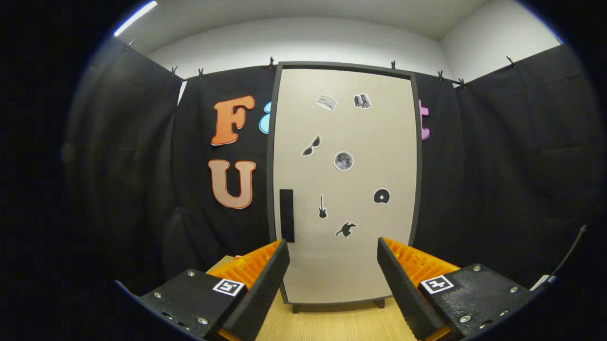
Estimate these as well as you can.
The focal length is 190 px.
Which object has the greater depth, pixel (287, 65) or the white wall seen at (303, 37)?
The white wall seen at (303, 37).
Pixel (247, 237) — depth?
104.5 cm.
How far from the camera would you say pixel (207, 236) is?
105.9 cm.
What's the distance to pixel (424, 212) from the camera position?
95.3 cm.
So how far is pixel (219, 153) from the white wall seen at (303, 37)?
114.4 cm.
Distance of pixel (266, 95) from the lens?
100.9 cm.
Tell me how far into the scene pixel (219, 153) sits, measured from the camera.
104.5 cm.
